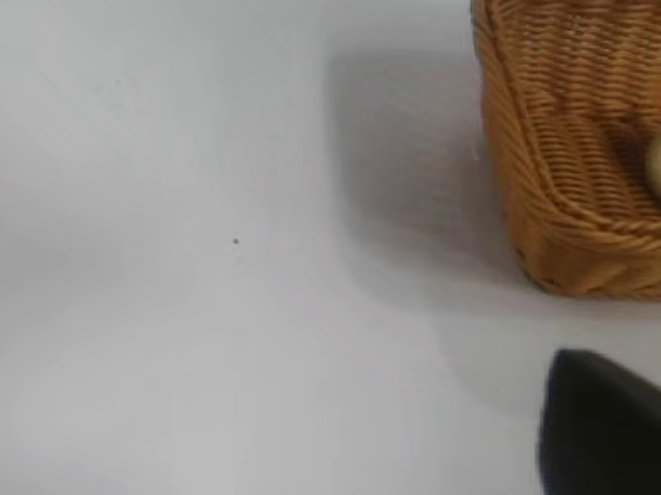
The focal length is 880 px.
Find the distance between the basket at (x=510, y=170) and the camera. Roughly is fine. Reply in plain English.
The basket at (x=510, y=170) sits 44 cm from the camera.
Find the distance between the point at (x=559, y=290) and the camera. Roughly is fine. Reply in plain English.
The point at (x=559, y=290) sits 45 cm from the camera.
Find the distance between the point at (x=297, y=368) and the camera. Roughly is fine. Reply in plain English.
The point at (x=297, y=368) sits 42 cm from the camera.
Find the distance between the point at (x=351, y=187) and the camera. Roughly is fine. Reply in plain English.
The point at (x=351, y=187) sits 50 cm from the camera.
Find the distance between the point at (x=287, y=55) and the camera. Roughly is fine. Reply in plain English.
The point at (x=287, y=55) sits 56 cm from the camera.
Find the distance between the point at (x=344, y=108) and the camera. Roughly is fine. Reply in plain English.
The point at (x=344, y=108) sits 54 cm from the camera.
